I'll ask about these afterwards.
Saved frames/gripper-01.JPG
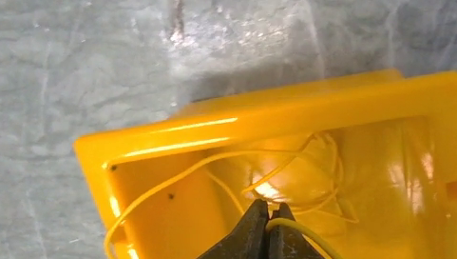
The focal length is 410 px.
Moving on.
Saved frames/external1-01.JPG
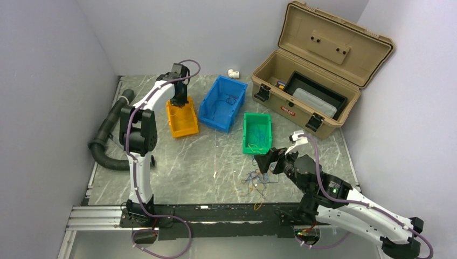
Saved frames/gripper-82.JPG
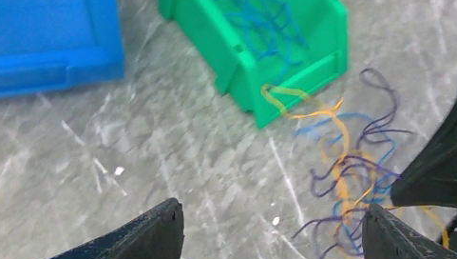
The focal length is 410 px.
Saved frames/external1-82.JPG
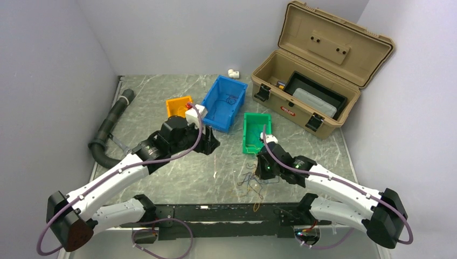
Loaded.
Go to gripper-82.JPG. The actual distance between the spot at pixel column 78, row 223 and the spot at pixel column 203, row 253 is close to 0.10 meters.
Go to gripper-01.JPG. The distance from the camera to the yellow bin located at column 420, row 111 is 0.11 meters.
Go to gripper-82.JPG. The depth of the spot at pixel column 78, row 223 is 0.34 meters.
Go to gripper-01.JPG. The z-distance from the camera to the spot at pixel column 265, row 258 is 0.10 meters.
